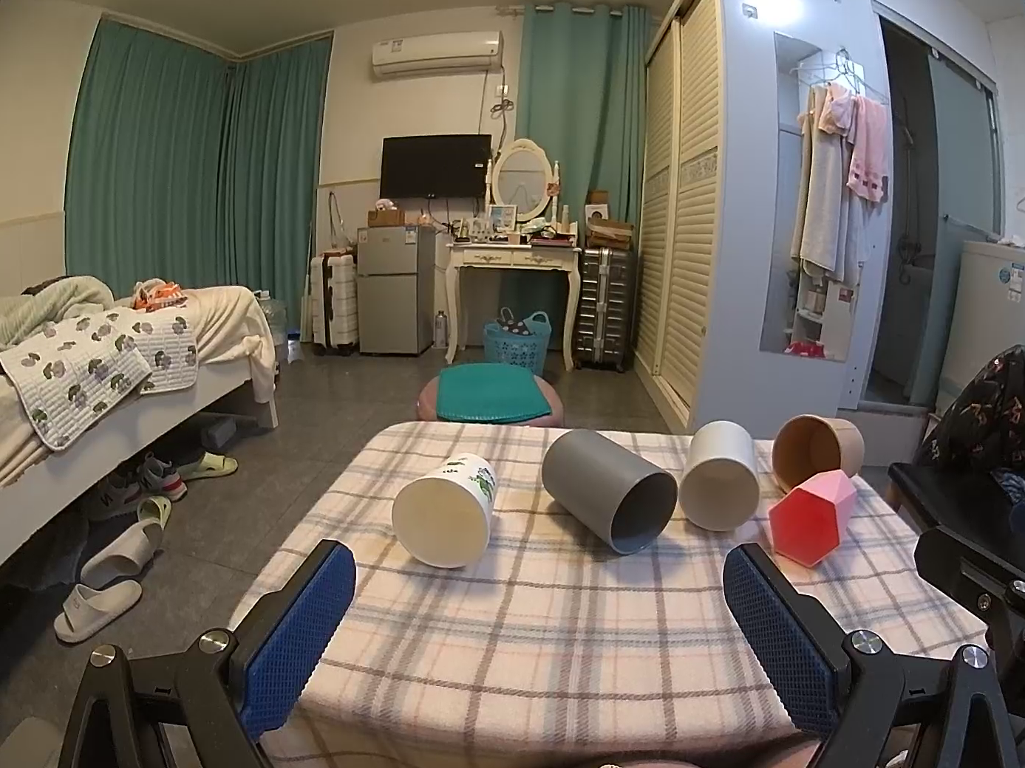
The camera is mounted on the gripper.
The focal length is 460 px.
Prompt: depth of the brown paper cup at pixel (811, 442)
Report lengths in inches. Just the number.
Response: 17.2

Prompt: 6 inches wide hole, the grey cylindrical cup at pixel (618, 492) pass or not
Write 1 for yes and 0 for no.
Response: 1

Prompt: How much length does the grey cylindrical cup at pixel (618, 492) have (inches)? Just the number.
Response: 4.6

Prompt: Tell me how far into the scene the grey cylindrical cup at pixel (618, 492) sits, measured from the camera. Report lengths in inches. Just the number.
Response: 12.5

